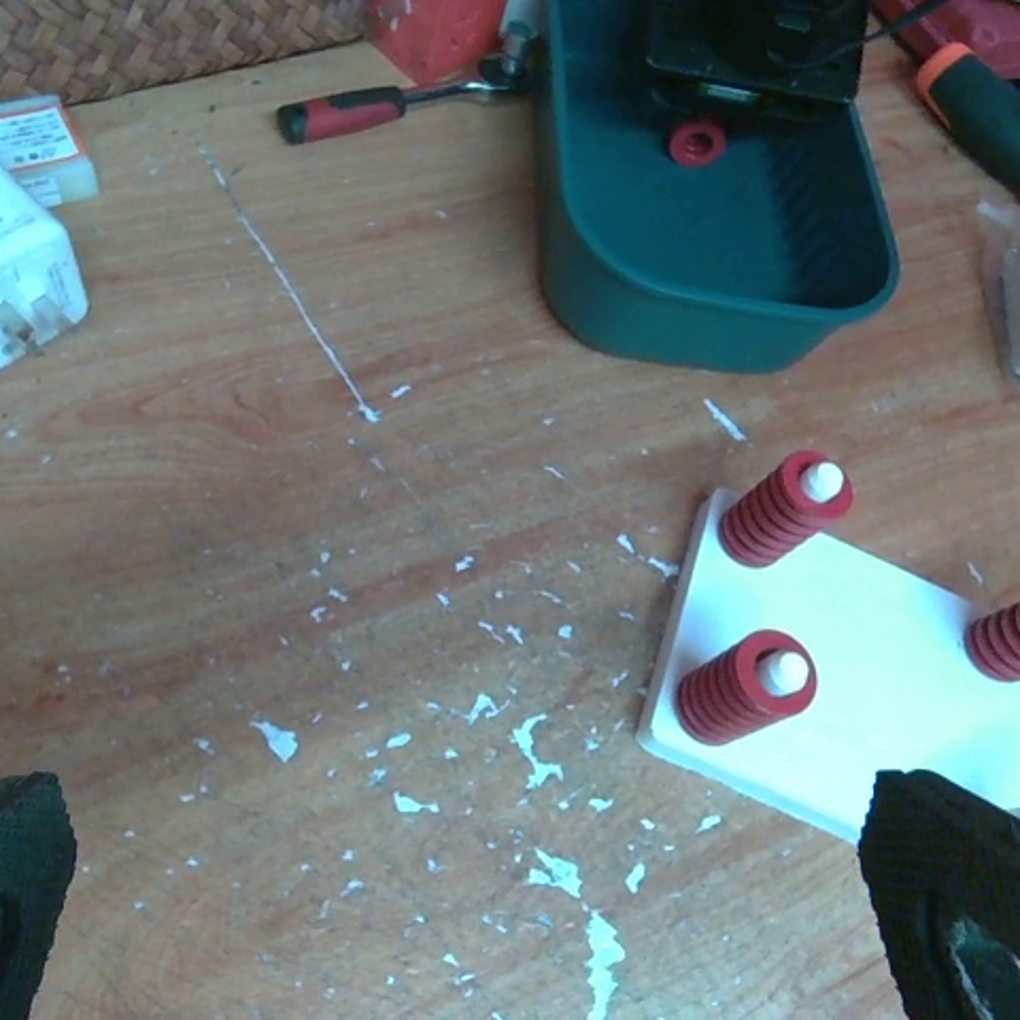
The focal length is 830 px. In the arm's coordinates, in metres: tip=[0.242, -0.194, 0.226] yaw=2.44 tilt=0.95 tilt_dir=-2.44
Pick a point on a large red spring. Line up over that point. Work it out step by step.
Large red spring: at (757, 685)
Going straight down, the gripper lands at: (329, 904)
Offset right in the picture ≈ 0.130 m
Offset up in the picture ≈ 0.064 m
Picture right, in the arm's axes = (cos(yaw), sin(yaw)) = (cos(2.44), sin(2.44)) = (-0.764, 0.645)
Picture up, in the arm's axes = (-sin(yaw), cos(yaw)) = (-0.645, -0.764)
Move = offset right × picture right + offset up × picture up = 0.130 × (-0.764, 0.645) + 0.064 × (-0.645, -0.764) = (-0.141, 0.035) m
New position = tip + move = (0.242, -0.194) + (-0.141, 0.035) = (0.101, -0.159) m
Distance to move = √((-0.141)² + 0.035²) = 0.145 m
Lined up before moving (within 0.02 m)? 0.145 ≥ 0.02, so no
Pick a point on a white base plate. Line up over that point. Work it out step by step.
White base plate: at (904, 702)
Going straight down, the gripper lands at: (329, 904)
Offset right in the picture ≈ 0.228 m
Offset up in the picture ≈ 0.077 m
Picture right, in the arm's axes = (cos(yaw), sin(yaw)) = (cos(2.44), sin(2.44)) = (-0.764, 0.645)
Picture up, in the arm's axes = (-sin(yaw), cos(yaw)) = (-0.645, -0.764)
Move = offset right × picture right + offset up × picture up = 0.228 × (-0.764, 0.645) + 0.077 × (-0.645, -0.764) = (-0.224, 0.088) m
New position = tip + move = (0.242, -0.194) + (-0.224, 0.088) = (0.018, -0.106) m
Distance to move = √((-0.224)² + 0.088²) = 0.241 m
Lined up before moving (within 0.02 m)? 0.241 ≥ 0.02, so no
